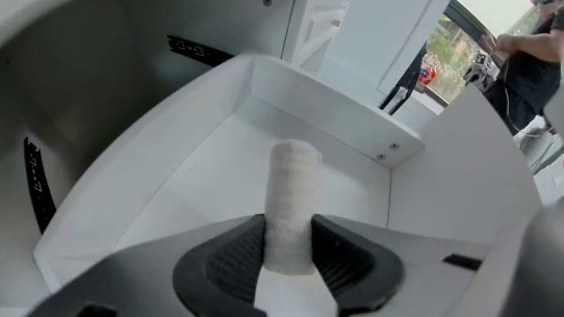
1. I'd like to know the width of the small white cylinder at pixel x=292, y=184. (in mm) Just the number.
34
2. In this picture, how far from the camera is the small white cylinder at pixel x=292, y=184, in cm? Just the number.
10.6
